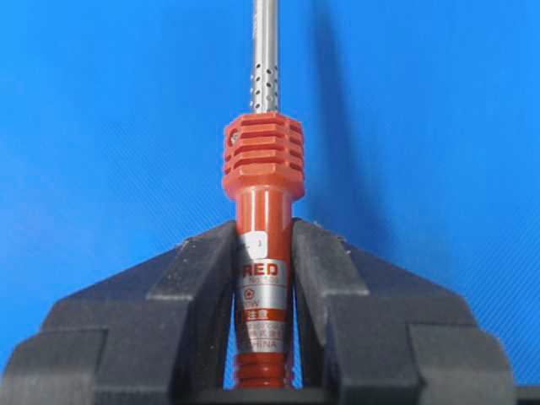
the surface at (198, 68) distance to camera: 0.207 m
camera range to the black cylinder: no black cylinder visible
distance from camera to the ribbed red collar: 0.153 m
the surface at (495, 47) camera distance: 0.188 m
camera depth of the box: box not found
